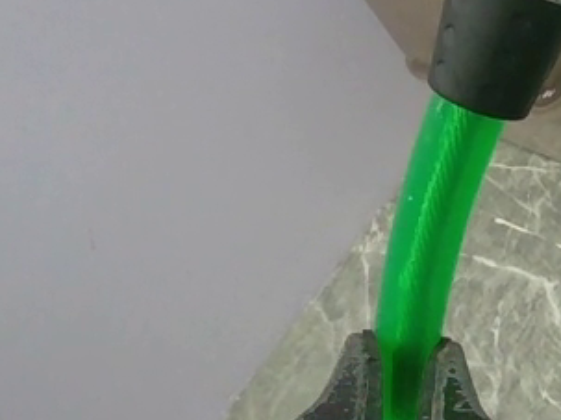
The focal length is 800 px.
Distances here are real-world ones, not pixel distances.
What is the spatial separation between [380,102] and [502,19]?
0.71m

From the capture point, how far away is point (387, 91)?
0.81 metres

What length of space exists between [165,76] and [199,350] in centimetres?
26.4

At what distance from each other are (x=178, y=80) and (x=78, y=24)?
0.294 feet

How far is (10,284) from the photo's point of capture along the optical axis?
72.8cm

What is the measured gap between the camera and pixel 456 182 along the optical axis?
0.12 meters

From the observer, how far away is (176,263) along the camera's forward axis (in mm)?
778

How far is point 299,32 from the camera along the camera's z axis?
2.502 ft

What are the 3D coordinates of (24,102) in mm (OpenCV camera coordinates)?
(-196, -84, 695)

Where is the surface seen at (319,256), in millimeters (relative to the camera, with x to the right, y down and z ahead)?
(43, 48, 833)

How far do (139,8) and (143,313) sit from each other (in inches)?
10.69

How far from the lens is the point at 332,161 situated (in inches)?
31.91

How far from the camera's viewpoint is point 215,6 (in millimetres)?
730

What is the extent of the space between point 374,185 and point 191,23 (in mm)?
244

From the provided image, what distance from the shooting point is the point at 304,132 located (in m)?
0.79

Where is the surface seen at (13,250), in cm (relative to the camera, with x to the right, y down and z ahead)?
(-21.5, 3.6, 72.2)

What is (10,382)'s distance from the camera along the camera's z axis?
2.456ft

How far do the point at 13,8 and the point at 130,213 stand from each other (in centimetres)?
18.8
